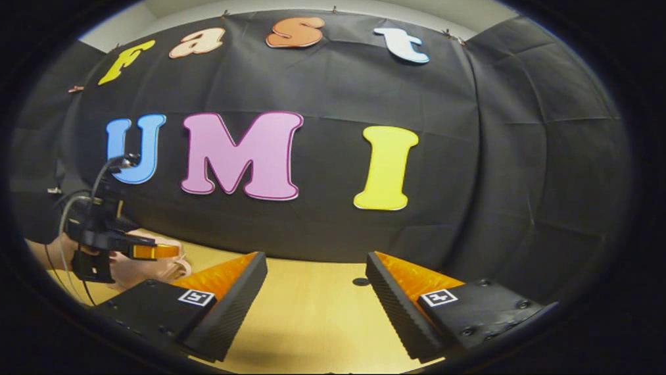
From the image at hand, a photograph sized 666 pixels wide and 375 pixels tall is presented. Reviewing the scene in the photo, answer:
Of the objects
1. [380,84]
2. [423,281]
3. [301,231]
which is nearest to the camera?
[423,281]

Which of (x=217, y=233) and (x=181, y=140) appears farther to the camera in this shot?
(x=217, y=233)

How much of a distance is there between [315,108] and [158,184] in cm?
61.7

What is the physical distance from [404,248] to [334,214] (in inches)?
12.30

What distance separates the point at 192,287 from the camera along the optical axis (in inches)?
2.81

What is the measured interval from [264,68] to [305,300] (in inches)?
30.26

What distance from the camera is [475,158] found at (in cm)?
59.1

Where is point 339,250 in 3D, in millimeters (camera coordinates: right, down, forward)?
(25, 241, 641)

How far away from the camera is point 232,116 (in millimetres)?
476

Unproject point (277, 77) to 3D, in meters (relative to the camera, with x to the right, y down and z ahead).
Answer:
(-0.151, -0.358, 0.465)

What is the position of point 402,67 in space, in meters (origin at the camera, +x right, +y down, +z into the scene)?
(0.234, -0.435, 0.488)

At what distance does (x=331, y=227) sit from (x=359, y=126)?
0.348 metres

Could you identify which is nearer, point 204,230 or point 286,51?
point 286,51

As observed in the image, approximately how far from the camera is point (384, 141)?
0.545m

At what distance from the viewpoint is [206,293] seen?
0.065 m

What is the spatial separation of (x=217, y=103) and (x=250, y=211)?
1.279ft

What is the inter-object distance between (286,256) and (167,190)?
0.503 meters

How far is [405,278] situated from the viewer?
0.100m

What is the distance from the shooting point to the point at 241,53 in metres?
0.421

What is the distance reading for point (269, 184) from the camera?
545mm

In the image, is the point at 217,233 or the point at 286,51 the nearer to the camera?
the point at 286,51

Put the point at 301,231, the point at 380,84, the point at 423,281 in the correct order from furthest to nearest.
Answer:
the point at 301,231, the point at 380,84, the point at 423,281

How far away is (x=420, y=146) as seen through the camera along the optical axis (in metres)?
0.560
